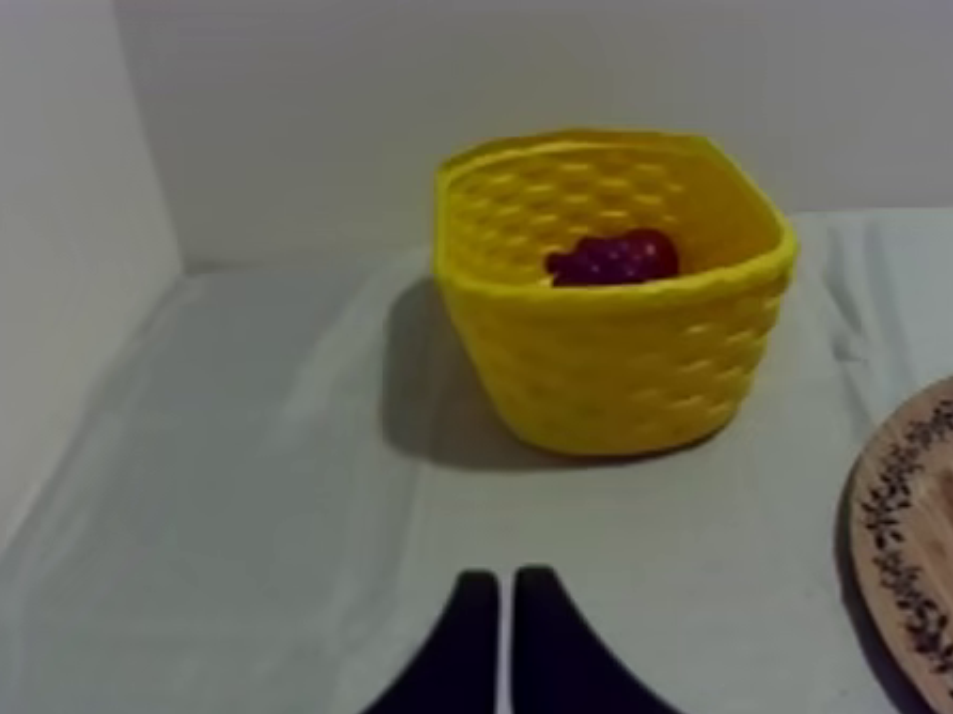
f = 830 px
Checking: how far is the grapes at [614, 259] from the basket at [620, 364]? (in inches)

About 6 inches apart.

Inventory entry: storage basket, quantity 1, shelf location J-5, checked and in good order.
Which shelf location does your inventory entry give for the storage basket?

The entry gives shelf location J-5.

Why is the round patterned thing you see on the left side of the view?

It's actually on the right side of the view, not the left.

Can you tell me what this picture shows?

A yellow basket with dark red and purple items inside sits on a pale cloth-covered surface, with part of a round, dark-patterned board or plate at the right and my dark gripper fingers at the bottom.

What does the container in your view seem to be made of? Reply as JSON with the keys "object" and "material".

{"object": "container", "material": "plastic"}

